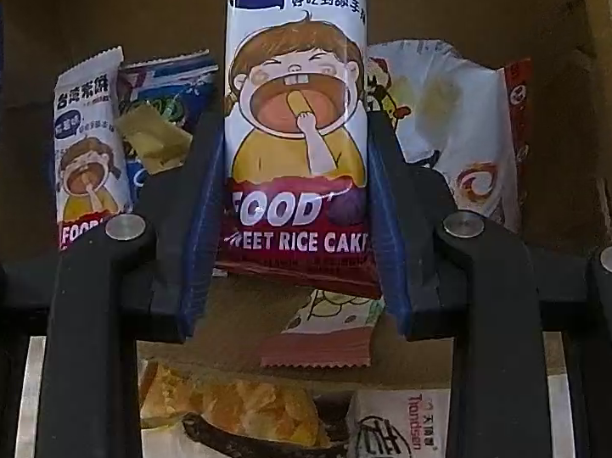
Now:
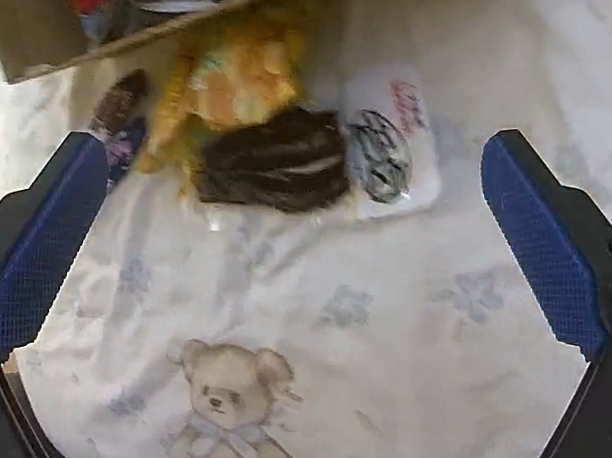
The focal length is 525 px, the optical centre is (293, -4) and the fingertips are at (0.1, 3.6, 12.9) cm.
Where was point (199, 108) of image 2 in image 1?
[203, 411]
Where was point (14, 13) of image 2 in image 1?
out of view
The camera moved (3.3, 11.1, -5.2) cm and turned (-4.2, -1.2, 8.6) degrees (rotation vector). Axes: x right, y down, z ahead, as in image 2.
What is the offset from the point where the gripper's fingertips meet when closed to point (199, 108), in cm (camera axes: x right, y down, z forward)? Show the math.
Match in image 1: (203, 411)
Lens distortion: too large to triangulate
Depth ≈ 22.8 cm
Right of the camera ≈ -4.2 cm
Down from the camera ≈ 5.0 cm
From the fingertips = (right, down, depth) − fingertips = (-4.2, 5.0, 22.8) − (0.1, 3.6, 12.9) = (-4.3, 1.4, 9.9) cm
Between the fingers? no
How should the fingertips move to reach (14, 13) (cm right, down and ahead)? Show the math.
Match in image 1: out of view, so can't triangulate
Depth ≈ 28.4 cm
Right of the camera ≈ -16.8 cm
Down from the camera ≈ 1.1 cm
From the fingertips = (right, down, depth) − fingertips = (-16.8, 1.1, 28.4) − (0.1, 3.6, 12.9) = (-16.9, -2.5, 15.5) cm
Between the fingers? no
